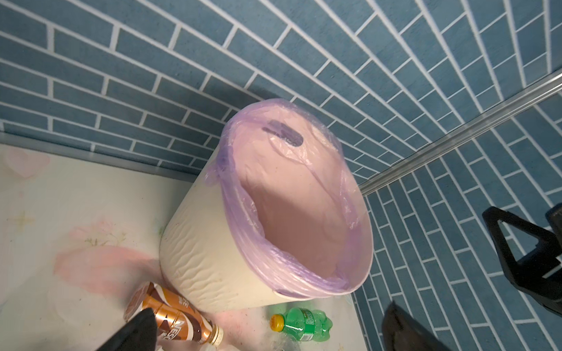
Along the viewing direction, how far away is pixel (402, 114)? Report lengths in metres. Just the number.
0.563
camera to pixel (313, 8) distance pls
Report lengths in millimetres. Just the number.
323
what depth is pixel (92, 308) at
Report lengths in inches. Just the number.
12.9
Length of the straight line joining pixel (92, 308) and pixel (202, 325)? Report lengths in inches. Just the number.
6.6
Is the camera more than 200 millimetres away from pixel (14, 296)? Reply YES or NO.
YES
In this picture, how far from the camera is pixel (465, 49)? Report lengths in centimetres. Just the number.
44.4
